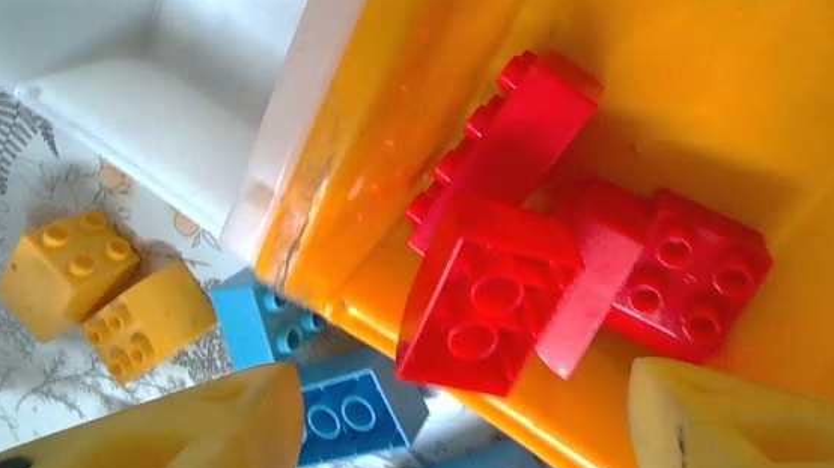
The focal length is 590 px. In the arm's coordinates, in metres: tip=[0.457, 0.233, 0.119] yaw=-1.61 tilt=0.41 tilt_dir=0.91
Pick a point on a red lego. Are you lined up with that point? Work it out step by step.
Red lego: at (499, 268)
Spot straight below the gripper: (530, 278)
Gap right in the picture ≈ -0.006 m
Gap up in the picture ≈ 0.003 m
Picture right, in the arm's axes = (cos(yaw), sin(yaw)) = (cos(-1.61), sin(-1.61)) = (-0.039, -0.999)
Picture up, in the arm's axes = (-sin(yaw), cos(yaw)) = (0.999, -0.039)
Move = gap right × picture right + gap up × picture up = -0.006 × (-0.039, -0.999) + 0.003 × (0.999, -0.039) = (0.003, 0.006) m
Goal = tip + move = (0.457, 0.233) + (0.003, 0.006) = (0.460, 0.239) m
Length of the move = √(0.003² + 0.006²) = 0.007 m
Lined up (within 0.02 m)? 0.007 < 0.02, so yes
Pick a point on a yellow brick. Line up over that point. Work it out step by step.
Yellow brick: at (70, 265)
Spot straight below the gripper: (530, 278)
Gap right in the picture ≈ -0.189 m
Gap up in the picture ≈ -0.028 m, ignoring height (the point only appears above the landing spot because of the viewpoint)
Picture right, in the arm's axes = (cos(yaw), sin(yaw)) = (cos(-1.61), sin(-1.61)) = (-0.039, -0.999)
Picture up, in the arm's axes = (-sin(yaw), cos(yaw)) = (0.999, -0.039)
Move = gap right × picture right + gap up × picture up = -0.189 × (-0.039, -0.999) + (-0.028) × (0.999, -0.039) = (-0.021, 0.190) m
Goal = tip + move = (0.457, 0.233) + (-0.021, 0.190) = (0.436, 0.423) m
Length of the move = √((-0.021)² + 0.190²) = 0.191 m
Lined up to begin with (within 0.02 m)? 0.191 ≥ 0.02, so no
